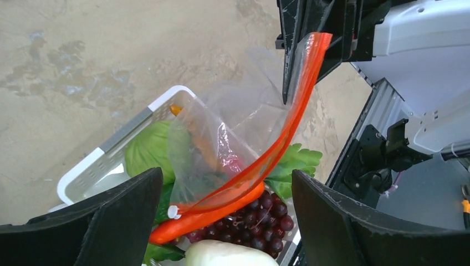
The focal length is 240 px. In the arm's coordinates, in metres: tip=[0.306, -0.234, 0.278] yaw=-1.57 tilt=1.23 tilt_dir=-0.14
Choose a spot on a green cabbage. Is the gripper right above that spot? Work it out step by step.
Green cabbage: pixel (147, 147)
Going straight down, the gripper lands at: (169, 203)
Error right in the image ~ -0.045 m
Error up in the image ~ 0.063 m
Image right, in the arm's axes = (cos(yaw), sin(yaw)) = (cos(-1.57), sin(-1.57)) = (0.001, -1.000)
Image up, in the arm's axes = (-sin(yaw), cos(yaw)) = (1.000, 0.001)
Move = error right * image right + error up * image up = -0.045 * (0.001, -1.000) + 0.063 * (1.000, 0.001) = (0.063, 0.045) m
Goal = tip + move = (0.306, -0.234) + (0.063, 0.045) = (0.369, -0.189) m
Length of the move = sqrt(0.063**2 + 0.045**2) = 0.077 m
Lined up (within 0.02 m)? 0.077 >= 0.02, so no
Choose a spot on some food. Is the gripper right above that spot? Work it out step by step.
Food: pixel (209, 252)
Going straight down, the gripper lands at: (169, 203)
Error right in the image ~ 0.048 m
Error up in the image ~ -0.064 m
Image right, in the arm's axes = (cos(yaw), sin(yaw)) = (cos(-1.57), sin(-1.57)) = (0.001, -1.000)
Image up, in the arm's axes = (-sin(yaw), cos(yaw)) = (1.000, 0.001)
Move = error right * image right + error up * image up = 0.048 * (0.001, -1.000) + (-0.064) * (1.000, 0.001) = (-0.064, -0.048) m
Goal = tip + move = (0.306, -0.234) + (-0.064, -0.048) = (0.242, -0.282) m
Length of the move = sqrt((-0.064)**2 + (-0.048)**2) = 0.080 m
Lined up (within 0.02 m)? 0.080 >= 0.02, so no
